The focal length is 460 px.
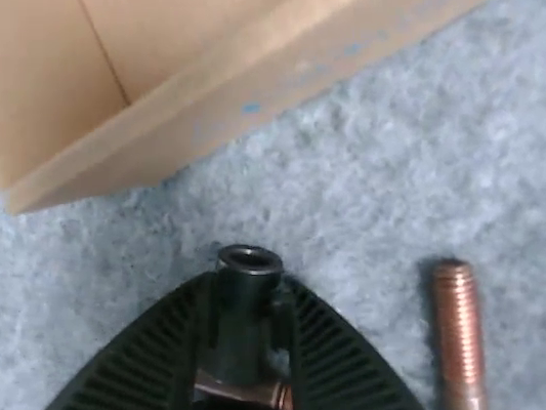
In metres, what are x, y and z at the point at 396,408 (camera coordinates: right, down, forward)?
(0.022, 0.037, 0.084)

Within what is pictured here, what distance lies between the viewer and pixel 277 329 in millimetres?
114

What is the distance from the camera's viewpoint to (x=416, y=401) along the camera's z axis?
85 mm

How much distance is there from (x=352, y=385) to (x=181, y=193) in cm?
8.4

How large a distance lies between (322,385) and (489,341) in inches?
2.66

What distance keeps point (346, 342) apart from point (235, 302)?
31mm

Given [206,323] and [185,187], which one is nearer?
[206,323]

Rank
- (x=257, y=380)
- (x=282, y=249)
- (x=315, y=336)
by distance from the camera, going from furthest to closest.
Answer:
(x=282, y=249), (x=257, y=380), (x=315, y=336)

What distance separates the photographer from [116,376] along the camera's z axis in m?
0.084

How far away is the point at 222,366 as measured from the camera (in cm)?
12.2

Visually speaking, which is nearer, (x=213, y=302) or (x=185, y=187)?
(x=213, y=302)

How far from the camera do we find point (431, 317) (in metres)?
0.135

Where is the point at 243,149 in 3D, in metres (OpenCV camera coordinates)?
(-0.009, -0.017, 0.141)

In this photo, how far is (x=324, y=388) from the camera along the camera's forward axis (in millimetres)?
88

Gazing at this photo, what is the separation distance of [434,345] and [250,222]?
0.215ft

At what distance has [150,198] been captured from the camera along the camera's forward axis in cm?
15.2

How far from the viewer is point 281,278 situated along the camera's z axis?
0.399 feet

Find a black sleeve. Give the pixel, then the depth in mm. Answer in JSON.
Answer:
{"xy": [247, 264], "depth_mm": 118}
